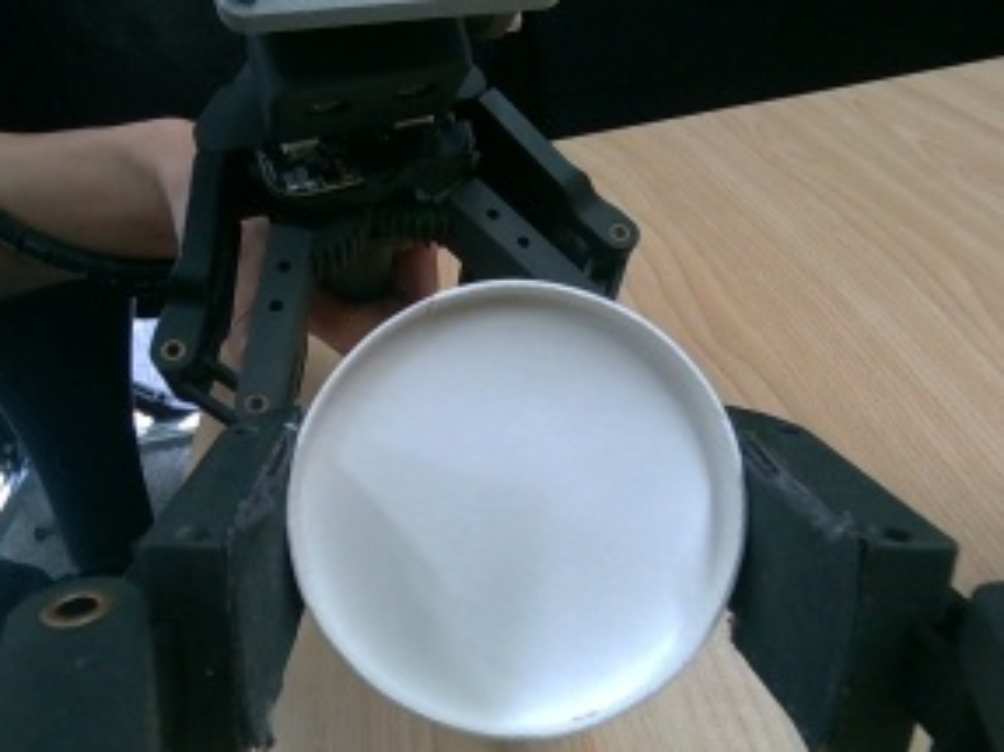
### Does the width of the white paper cup at column 515, row 529 exceed 6.6 centimetres?
no

### Tell me the distance from the viewpoint to the white paper cup at column 515, row 529. I need it in centimetres.
8.7

